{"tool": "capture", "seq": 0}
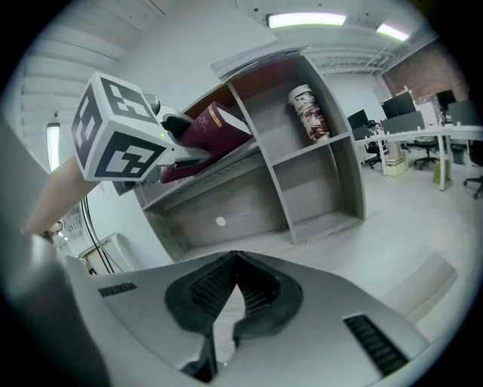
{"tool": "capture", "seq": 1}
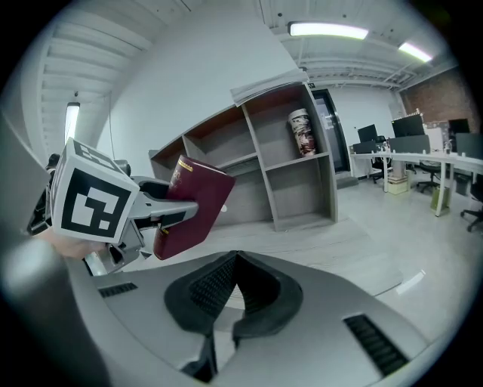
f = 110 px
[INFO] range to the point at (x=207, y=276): 6.4cm
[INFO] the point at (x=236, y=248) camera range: 43.6cm
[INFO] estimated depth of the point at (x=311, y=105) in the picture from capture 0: 26.0cm
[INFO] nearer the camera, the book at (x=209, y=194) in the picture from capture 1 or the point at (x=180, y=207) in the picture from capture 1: The point at (x=180, y=207) in the picture from capture 1
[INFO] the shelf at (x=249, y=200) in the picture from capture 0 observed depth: 47.3cm
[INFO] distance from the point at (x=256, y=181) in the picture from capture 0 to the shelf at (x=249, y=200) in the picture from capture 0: 8.9cm
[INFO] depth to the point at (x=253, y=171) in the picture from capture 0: 43.7cm
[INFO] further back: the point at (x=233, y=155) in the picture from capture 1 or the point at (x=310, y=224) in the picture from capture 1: The point at (x=233, y=155) in the picture from capture 1
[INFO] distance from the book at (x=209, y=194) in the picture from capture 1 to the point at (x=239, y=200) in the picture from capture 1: 42.5cm
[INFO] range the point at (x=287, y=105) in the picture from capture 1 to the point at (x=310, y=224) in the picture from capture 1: 53.6cm
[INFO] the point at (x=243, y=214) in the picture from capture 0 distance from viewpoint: 49.4cm
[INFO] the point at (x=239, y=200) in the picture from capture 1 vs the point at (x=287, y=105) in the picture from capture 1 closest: The point at (x=287, y=105) in the picture from capture 1
